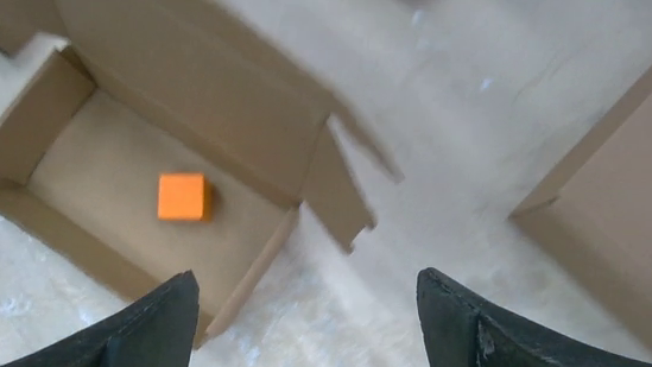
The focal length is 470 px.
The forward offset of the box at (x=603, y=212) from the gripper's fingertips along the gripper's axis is 8 cm.
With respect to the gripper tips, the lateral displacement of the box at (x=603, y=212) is 17 cm right.
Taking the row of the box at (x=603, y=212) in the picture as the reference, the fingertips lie below it.
